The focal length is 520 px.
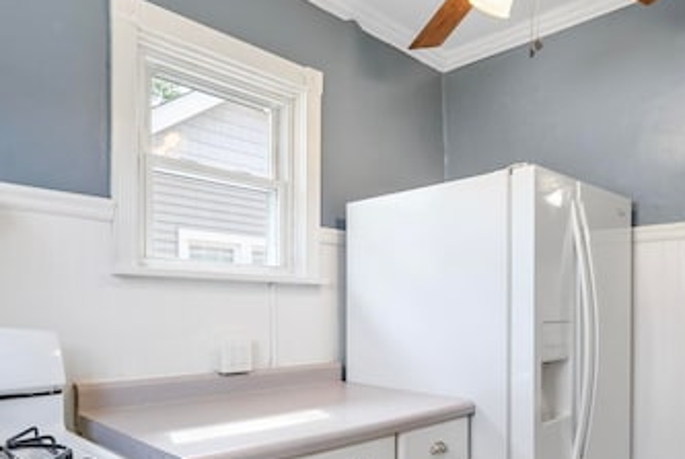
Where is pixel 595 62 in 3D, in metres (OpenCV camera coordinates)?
(1.08, -0.70, 2.58)

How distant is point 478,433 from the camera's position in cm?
170

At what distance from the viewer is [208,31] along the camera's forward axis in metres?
1.93

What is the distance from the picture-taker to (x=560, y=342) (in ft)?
5.89

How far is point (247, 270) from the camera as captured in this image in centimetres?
194

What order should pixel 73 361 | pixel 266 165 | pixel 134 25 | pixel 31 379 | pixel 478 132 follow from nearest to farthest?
1. pixel 31 379
2. pixel 73 361
3. pixel 134 25
4. pixel 266 165
5. pixel 478 132

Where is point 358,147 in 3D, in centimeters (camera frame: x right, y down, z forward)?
(5, -36, 251)

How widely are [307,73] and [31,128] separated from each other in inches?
45.2

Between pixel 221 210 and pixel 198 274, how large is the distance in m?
0.34

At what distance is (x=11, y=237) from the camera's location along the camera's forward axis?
137 centimetres

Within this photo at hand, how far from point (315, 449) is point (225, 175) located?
1.14 metres

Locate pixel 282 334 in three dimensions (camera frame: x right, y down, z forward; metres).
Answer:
(-0.25, 0.42, 2.03)

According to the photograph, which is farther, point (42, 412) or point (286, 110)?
point (286, 110)

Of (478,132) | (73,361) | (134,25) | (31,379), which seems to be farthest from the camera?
(478,132)

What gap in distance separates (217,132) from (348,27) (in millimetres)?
854

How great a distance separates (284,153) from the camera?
2.23 metres

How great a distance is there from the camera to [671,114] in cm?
236

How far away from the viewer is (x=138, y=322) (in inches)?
63.2

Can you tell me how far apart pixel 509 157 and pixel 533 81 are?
36 centimetres

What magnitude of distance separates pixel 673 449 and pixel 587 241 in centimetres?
96

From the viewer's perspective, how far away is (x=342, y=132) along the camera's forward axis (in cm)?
244

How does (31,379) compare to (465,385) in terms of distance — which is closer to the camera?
(31,379)

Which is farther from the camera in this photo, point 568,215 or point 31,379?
point 568,215
